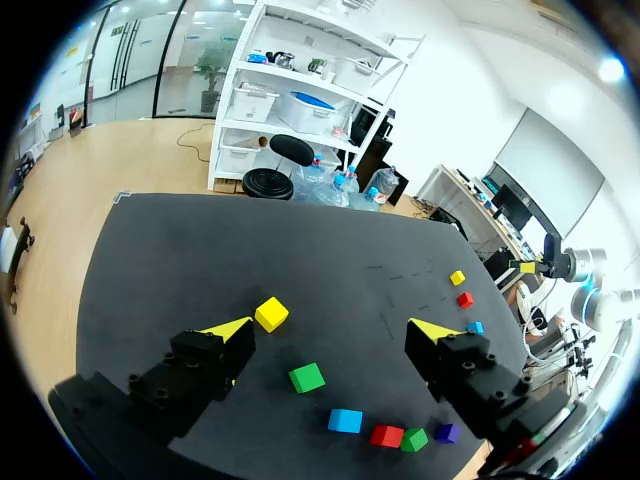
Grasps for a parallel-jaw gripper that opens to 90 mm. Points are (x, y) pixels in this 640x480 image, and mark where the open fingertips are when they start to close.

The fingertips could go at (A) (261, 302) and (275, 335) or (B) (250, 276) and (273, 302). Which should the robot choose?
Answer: A

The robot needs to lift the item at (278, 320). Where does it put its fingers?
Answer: [[256, 304], [284, 332]]

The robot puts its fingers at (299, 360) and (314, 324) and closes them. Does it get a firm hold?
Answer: No

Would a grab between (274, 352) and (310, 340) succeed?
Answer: No

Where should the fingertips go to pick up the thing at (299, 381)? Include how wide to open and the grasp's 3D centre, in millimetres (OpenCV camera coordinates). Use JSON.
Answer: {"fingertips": [[284, 386], [321, 372]], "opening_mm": 53, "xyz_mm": [-32, 167, 221]}

